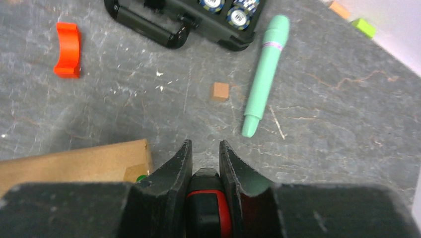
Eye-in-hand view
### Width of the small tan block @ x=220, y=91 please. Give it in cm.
3.1cm

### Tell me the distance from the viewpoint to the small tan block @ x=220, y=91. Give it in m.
0.356m

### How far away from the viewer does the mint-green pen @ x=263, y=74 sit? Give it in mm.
377mm

